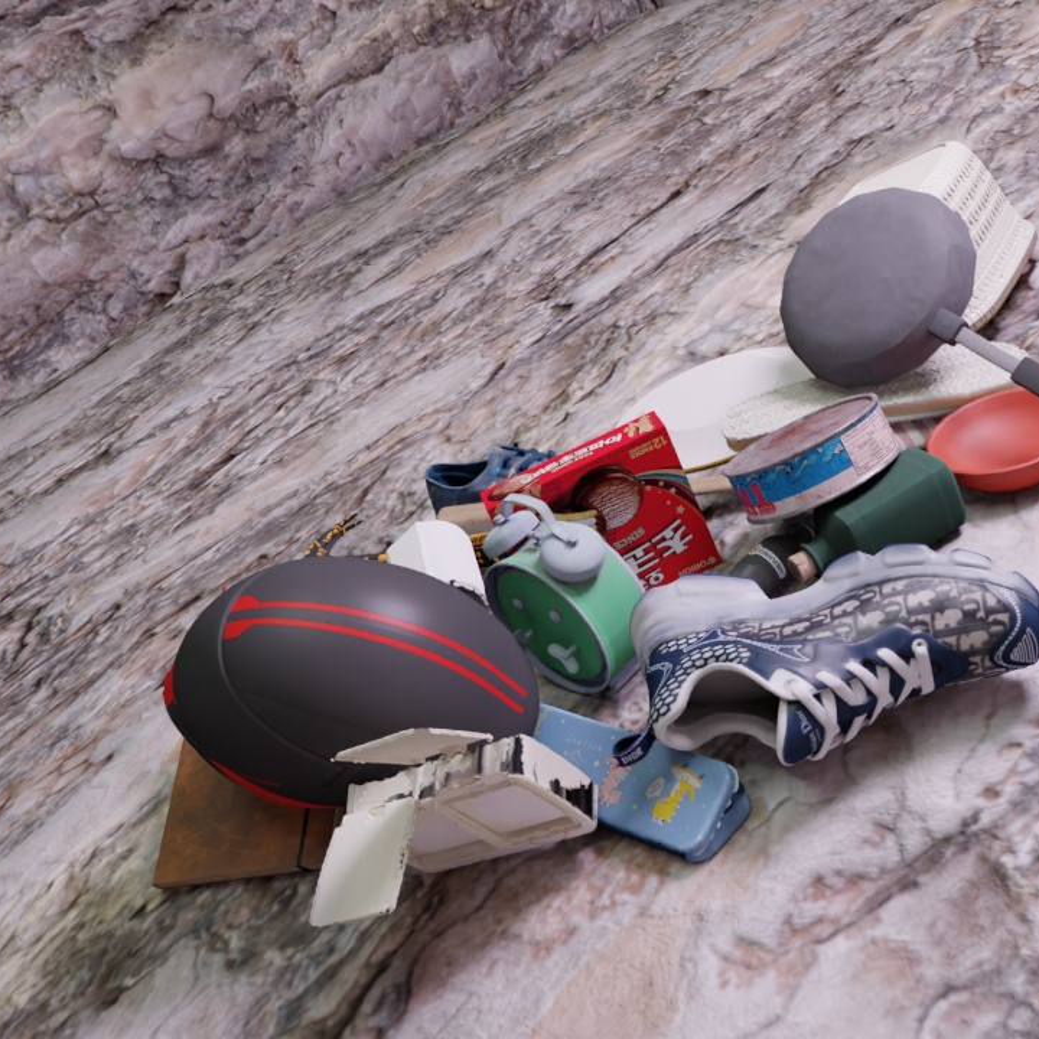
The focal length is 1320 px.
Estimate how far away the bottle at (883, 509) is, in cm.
98.0
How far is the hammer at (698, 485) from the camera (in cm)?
115.5
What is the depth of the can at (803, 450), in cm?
101.2
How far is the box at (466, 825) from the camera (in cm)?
80.6
